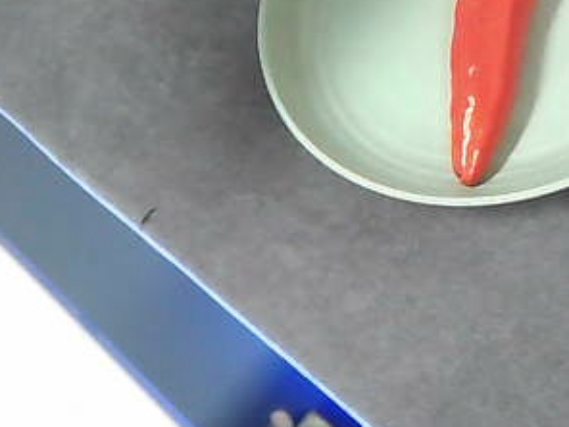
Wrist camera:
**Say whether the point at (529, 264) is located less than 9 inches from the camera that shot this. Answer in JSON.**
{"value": false}

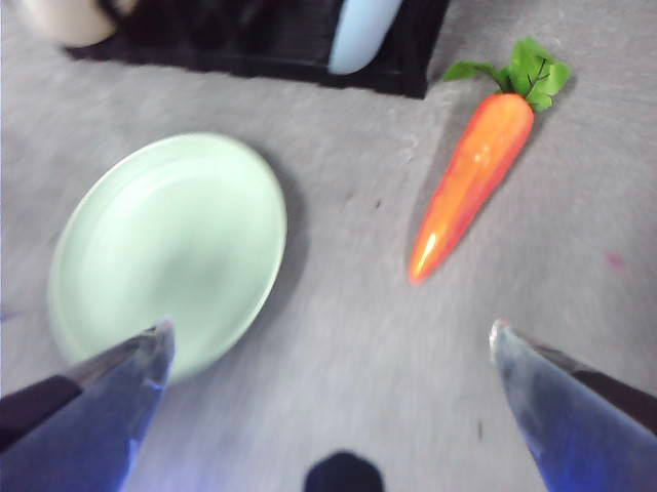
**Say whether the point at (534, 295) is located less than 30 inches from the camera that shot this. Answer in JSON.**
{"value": true}

